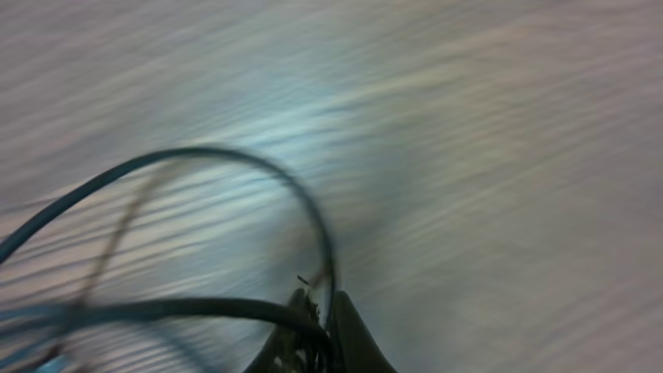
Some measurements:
is the surface at (642, 169) closer than 31 cm to the camera
(yes/no) -> yes
depth from camera for the surface at (260, 190)
Roughly is fine. Tell me briefly. -> The surface at (260, 190) sits about 18 cm away.
Tell me the distance between the camera and the surface at (199, 331). Roughly is fine. Tell me briefly. -> 18 cm.
Does the gap between the lens and the surface at (506, 330) exceed 34 cm? (yes/no) -> no
What depth does the camera see the surface at (371, 121) at? Roughly is fine. Tell me briefly. -> About 18 cm from the camera.
Checking: how far is the surface at (473, 99) from my camera right now? Roughly is fine. Tell me briefly. -> Depth: 19 cm.
How far from the surface at (642, 169) is the surface at (260, 190)? Roughly is fine. Tell me briefly. -> The distance is about 22 cm.
